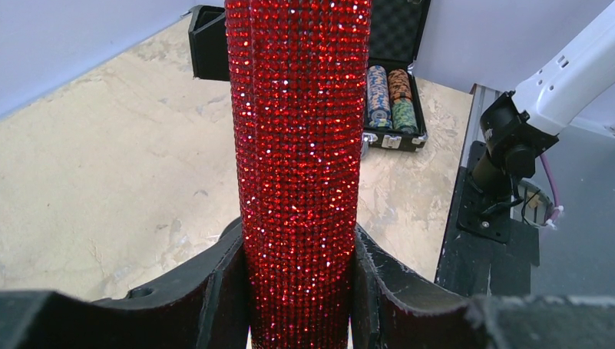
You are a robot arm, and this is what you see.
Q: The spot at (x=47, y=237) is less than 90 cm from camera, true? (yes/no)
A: yes
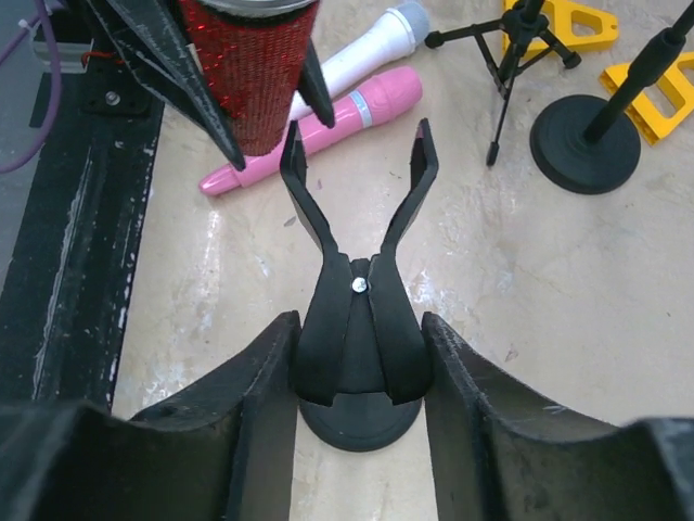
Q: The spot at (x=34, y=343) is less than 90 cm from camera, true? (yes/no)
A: yes
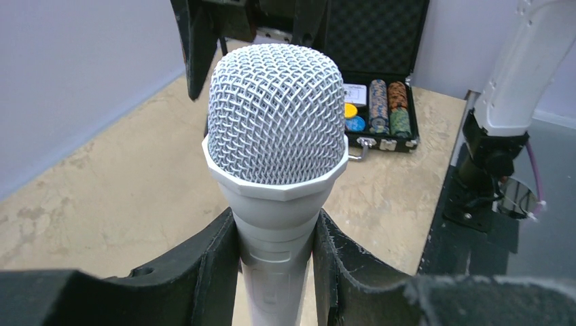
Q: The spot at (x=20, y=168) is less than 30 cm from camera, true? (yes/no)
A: no
